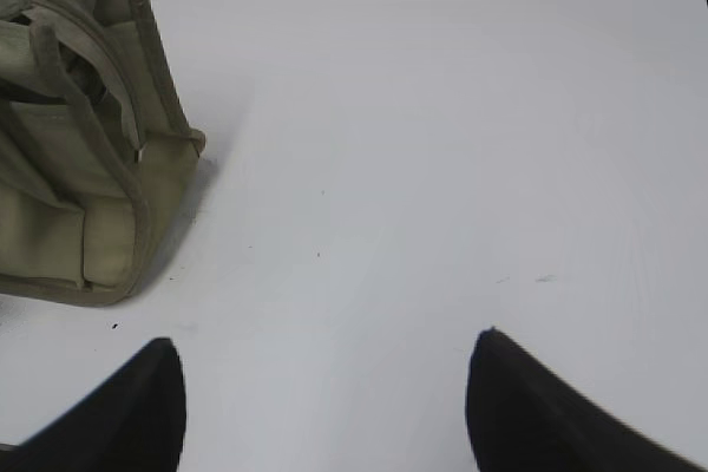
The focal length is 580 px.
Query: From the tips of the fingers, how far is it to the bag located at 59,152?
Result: around 0.260 m
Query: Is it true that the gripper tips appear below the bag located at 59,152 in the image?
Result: yes
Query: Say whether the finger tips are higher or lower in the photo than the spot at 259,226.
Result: lower
